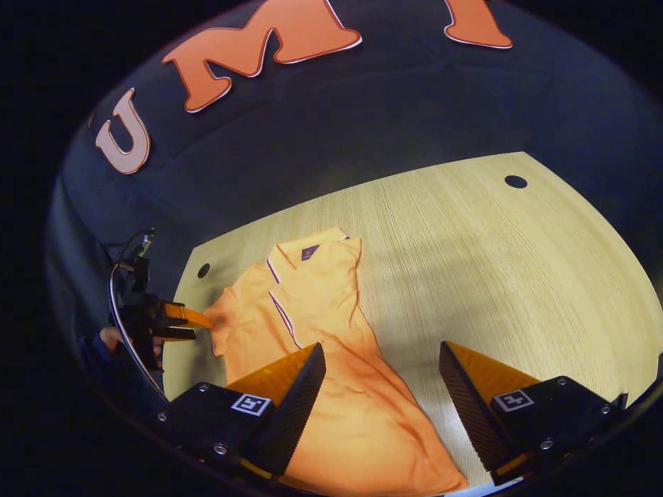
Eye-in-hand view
<question>Give me the range from the camera to the shirt at [346, 390]. Tell me briefly.</question>
<answer>Maybe 224 mm.</answer>
<question>Does the gap between the lens and the collar at [310, 251] exceed 210 mm? (Y/N)</question>
<answer>Y</answer>
<question>Depth to the spot at [357, 171], please. Answer in a sentence.</question>
<answer>The camera is 496 mm from the spot at [357, 171].</answer>
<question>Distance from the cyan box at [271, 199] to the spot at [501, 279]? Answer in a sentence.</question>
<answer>I can't see the cyan box here.</answer>
<question>Is distance camera to the spot at [437, 403] smaller than 110 mm? (Y/N)</question>
<answer>N</answer>
